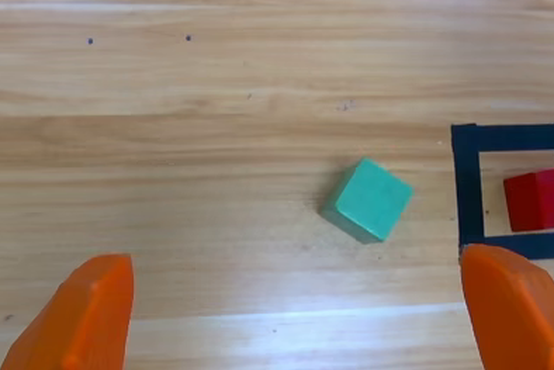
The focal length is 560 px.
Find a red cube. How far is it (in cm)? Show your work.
Pixel: (542, 199)
Opposite edges: (544, 170), (551, 226)
Apparent size = √((551 − 544)² + (226 − 170)²) = 56 px
Physical size ≈ 3.7 cm
Depth = focal length × physical size / apparent size = 560 × 3.7 / 56 = 37.0 cm
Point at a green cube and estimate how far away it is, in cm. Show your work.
Pixel: (367, 203)
Opposite edges: (339, 183), (397, 221)
Apparent size = √((397 − 339)² + (221 − 183)²) = 69 px
Physical size ≈ 4.4 cm
Depth = focal length × physical size / apparent size = 560 × 4.4 / 69 = 35.7 cm
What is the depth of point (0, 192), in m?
0.37
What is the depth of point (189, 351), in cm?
37.5
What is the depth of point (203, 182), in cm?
38.2
